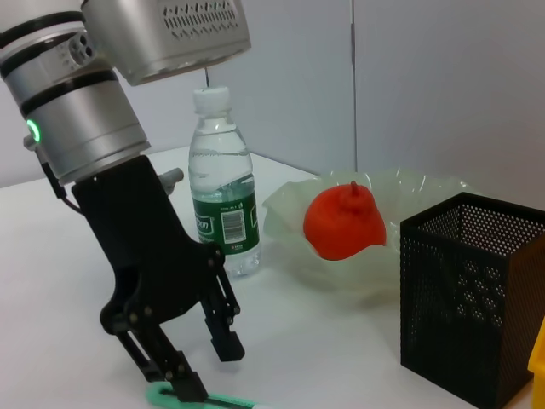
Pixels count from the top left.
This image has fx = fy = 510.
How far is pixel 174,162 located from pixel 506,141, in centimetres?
Approximately 56.8 cm
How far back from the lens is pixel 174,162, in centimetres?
Approximately 90.3 cm
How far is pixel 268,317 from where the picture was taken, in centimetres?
Approximately 43.8 cm
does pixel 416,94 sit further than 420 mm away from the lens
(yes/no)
Yes
